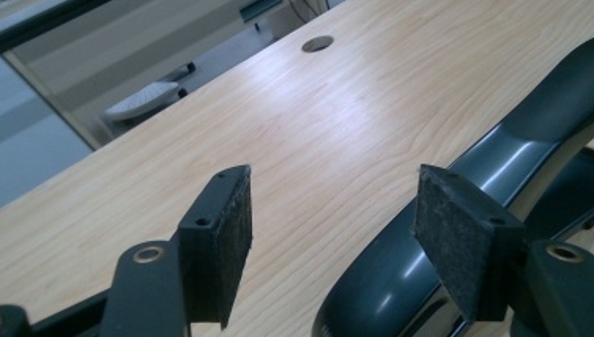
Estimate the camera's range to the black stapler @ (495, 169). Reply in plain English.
It's 150 millimeters away.
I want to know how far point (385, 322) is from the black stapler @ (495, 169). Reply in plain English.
Estimated: 83 millimeters.
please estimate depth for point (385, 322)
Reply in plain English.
Close to 146 millimeters.
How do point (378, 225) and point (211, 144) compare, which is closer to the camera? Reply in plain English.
Point (378, 225) sits closer.
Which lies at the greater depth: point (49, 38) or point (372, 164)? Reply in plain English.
Point (49, 38), it's more distant.
